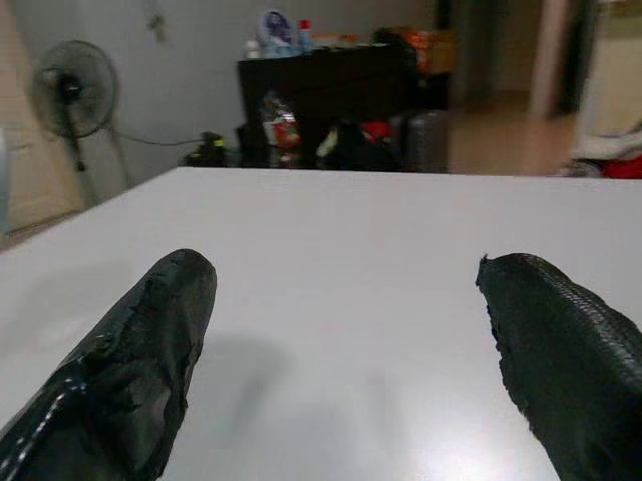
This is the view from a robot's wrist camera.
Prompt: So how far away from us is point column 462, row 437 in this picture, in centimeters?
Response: 23.0

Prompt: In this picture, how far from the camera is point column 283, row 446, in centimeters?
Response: 23.9

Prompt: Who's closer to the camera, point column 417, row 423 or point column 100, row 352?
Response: point column 100, row 352

